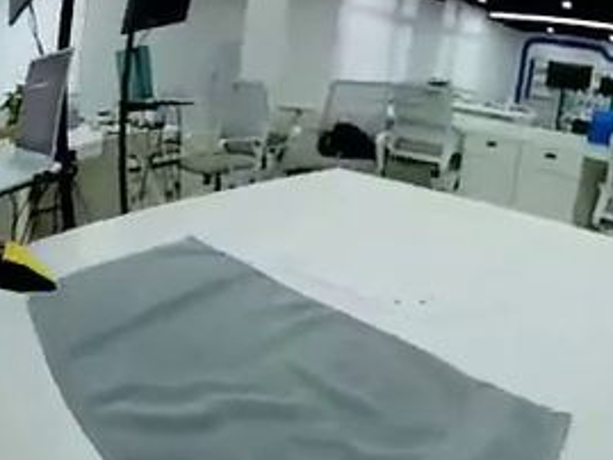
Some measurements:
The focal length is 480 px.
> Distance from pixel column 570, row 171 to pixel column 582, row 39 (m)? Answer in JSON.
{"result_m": 4.14}
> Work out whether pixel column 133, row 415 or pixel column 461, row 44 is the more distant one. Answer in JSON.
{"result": "pixel column 461, row 44"}
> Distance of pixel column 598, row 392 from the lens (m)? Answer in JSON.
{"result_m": 0.41}
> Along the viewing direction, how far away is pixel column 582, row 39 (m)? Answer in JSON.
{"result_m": 5.28}
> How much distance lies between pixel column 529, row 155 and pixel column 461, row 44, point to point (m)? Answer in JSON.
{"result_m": 4.12}
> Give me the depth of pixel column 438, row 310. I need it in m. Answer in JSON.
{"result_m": 0.61}
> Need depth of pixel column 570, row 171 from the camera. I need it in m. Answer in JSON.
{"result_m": 2.42}
